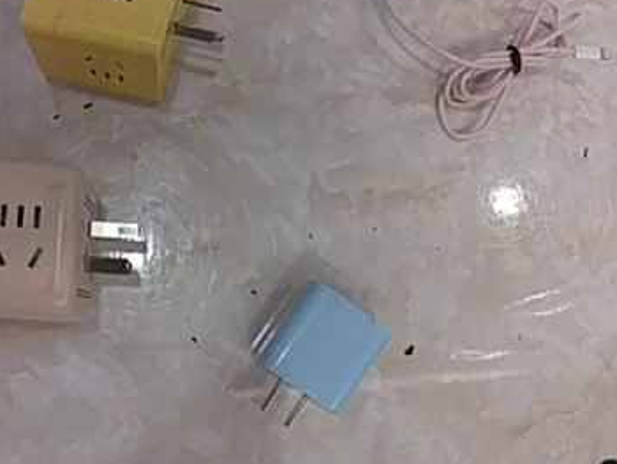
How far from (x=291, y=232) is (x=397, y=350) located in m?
0.074

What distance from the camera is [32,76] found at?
26.7cm

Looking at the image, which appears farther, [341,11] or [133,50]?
[341,11]

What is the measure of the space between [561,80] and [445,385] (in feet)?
0.595

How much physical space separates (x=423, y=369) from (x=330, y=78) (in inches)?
5.77

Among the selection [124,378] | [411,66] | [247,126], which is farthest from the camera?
[411,66]

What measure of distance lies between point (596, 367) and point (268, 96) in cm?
22.3

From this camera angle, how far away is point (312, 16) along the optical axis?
0.300 meters

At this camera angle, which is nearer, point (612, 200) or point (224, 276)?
point (224, 276)

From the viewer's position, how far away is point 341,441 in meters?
0.274

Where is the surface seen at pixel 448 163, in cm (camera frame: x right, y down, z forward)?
(7.0, -3.4, 30.4)

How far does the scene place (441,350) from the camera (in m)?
0.290

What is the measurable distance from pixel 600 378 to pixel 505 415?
0.205 feet

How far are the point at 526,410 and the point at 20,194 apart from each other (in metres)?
0.252

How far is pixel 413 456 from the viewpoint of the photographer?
280mm

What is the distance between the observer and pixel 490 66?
29.8 cm

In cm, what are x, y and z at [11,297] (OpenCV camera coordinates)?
(-10.3, 2.4, 20.0)

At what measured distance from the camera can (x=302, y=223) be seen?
284mm

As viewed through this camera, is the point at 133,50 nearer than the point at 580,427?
Yes

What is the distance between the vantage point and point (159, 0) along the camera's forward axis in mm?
223

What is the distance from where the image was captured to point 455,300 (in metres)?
0.295

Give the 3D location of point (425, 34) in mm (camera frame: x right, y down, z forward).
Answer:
(62, -103, 312)

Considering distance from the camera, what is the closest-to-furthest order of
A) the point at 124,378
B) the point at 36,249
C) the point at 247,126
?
the point at 36,249 → the point at 124,378 → the point at 247,126
